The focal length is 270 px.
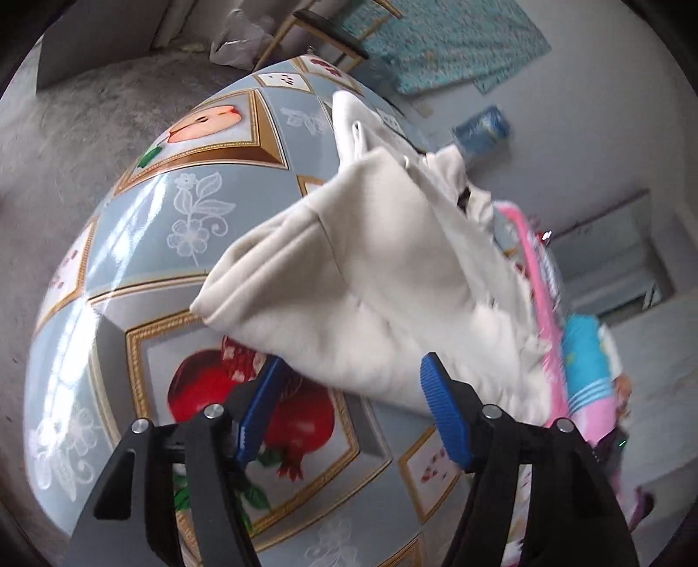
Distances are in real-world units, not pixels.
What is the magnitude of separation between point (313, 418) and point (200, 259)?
96mm

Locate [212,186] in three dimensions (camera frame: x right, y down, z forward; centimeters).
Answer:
(-8.0, -6.3, 13.3)

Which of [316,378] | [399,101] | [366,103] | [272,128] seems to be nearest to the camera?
[316,378]

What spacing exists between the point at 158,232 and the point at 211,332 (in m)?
0.058

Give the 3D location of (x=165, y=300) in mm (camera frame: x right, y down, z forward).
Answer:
(-82, 3, 99)

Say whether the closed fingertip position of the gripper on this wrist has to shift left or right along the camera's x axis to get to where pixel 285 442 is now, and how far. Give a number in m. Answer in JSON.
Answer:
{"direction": "left", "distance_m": 0.029}

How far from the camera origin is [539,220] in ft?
3.536

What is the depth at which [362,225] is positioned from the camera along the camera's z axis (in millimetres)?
157

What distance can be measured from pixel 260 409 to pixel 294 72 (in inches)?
14.88

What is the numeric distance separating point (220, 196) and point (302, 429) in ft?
0.437

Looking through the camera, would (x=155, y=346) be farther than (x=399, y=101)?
No

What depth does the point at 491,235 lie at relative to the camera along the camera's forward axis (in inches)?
18.28

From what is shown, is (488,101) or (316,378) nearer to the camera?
(316,378)

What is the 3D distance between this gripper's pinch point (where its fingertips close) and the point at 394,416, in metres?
0.054

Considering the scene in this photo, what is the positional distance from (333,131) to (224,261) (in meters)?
0.203

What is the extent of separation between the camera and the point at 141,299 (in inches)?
3.61

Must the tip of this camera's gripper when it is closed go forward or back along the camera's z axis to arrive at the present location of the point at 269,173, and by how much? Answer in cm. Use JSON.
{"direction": "forward", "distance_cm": 3.3}

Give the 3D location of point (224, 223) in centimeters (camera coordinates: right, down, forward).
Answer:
(-6.8, -3.8, 13.1)

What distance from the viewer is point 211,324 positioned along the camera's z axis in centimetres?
10.3

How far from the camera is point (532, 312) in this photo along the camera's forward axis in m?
0.470

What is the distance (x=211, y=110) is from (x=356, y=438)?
27.0 centimetres

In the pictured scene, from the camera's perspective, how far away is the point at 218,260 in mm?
123

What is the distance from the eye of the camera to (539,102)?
3.846 ft

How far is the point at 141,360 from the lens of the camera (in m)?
0.083

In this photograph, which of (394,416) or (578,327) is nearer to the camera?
(394,416)

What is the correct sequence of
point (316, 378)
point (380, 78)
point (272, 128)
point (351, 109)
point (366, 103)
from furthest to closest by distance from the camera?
point (380, 78) → point (366, 103) → point (351, 109) → point (272, 128) → point (316, 378)

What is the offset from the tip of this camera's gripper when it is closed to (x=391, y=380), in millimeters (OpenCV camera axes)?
(23, 12, 7)
